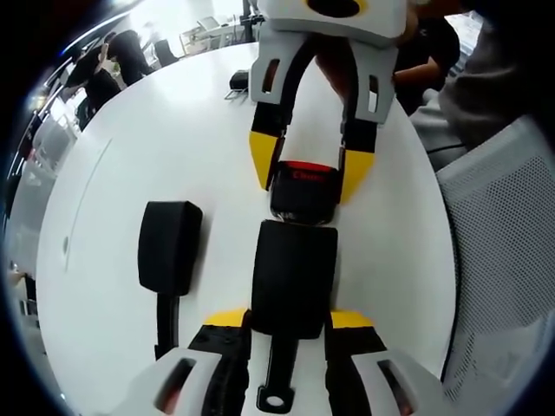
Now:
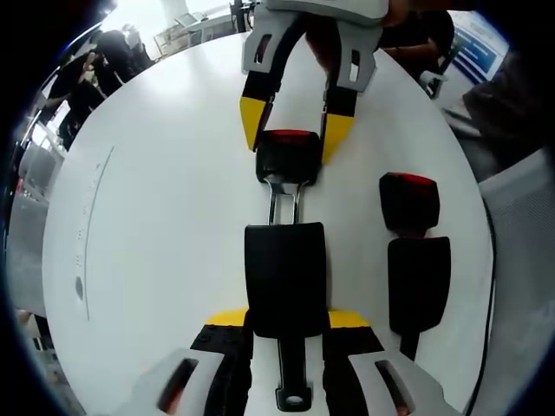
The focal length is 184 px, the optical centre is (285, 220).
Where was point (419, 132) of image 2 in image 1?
hidden
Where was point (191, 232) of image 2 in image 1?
[136, 200]
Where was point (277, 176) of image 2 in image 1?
moved
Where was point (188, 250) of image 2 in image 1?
[131, 213]
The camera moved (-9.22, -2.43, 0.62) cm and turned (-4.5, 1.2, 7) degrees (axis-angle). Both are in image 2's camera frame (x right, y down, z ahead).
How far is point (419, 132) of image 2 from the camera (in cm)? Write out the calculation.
Match in image 1: hidden, so can't triangulate
Depth by eye ≈ 16.9 cm
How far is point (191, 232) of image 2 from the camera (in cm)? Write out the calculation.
Match in image 1: (136, 200)
Lens distortion: too large to triangulate
Depth by eye ≈ 14.6 cm
